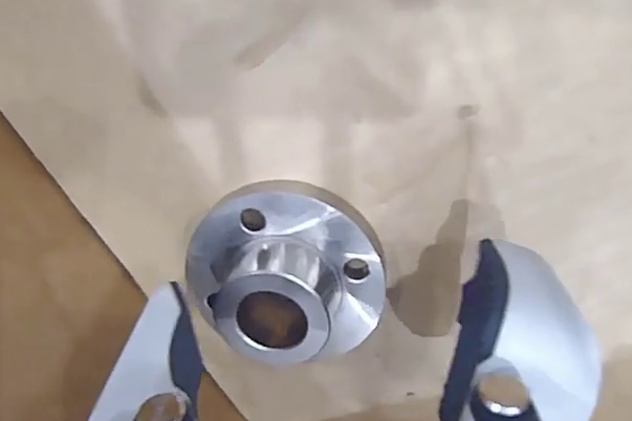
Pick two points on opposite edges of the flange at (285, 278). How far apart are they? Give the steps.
Real size ≈ 4.6 cm
Opposite edges: (266, 182), (302, 362)
Size in the image = √((302 − 266)² + (362 − 182)²) = 184 px
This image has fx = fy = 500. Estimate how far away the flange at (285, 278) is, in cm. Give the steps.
Distance from the camera = focal length × real size ÷ size in the image = 500 × 4.6 ÷ 184 = 12.5 cm
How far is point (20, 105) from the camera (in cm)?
12.5
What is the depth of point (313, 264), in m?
0.124
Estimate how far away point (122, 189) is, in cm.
13.5
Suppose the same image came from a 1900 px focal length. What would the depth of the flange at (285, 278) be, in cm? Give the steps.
Distance from the camera = focal length × real size ÷ size in the image = 1900 × 4.6 ÷ 184 = 47.5 cm
